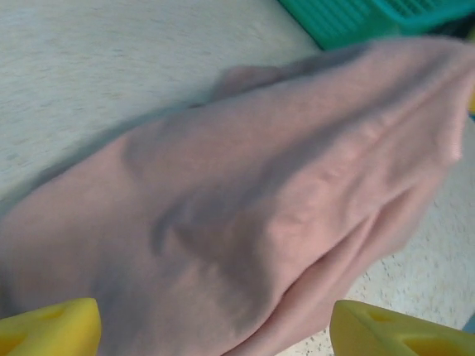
Moving straight along its axis, the tool tip reaches the level of the pink cloth near <218, 215> after 91 mm.
The left/right displacement of the pink cloth near <218, 215> relative to the tool tip is 2 mm to the right.
